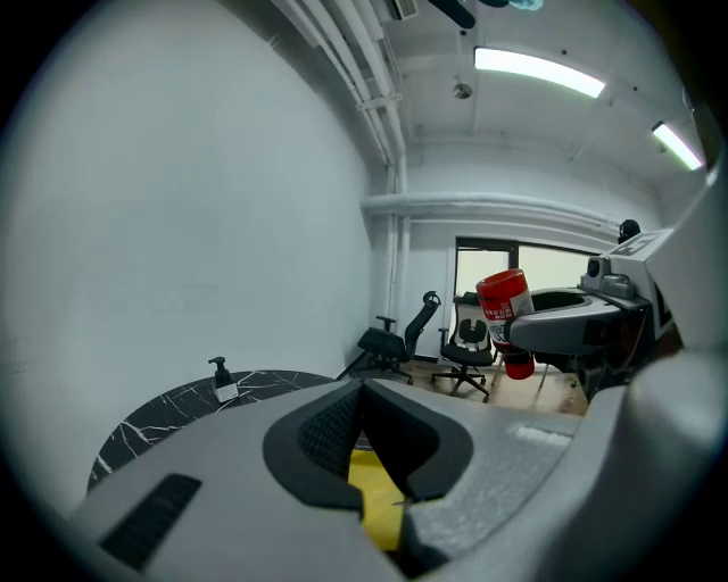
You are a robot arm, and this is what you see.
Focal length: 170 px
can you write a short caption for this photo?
a fisheye view from a robot's wrist of a white-walled room with office chairs and exposed pipes.
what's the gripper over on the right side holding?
it's holding a red container with a white label, tilted in its jaws.
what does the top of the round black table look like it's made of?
black marble with white veins, or something printed to look like it
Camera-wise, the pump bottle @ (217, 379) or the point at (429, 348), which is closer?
pump bottle @ (217, 379)
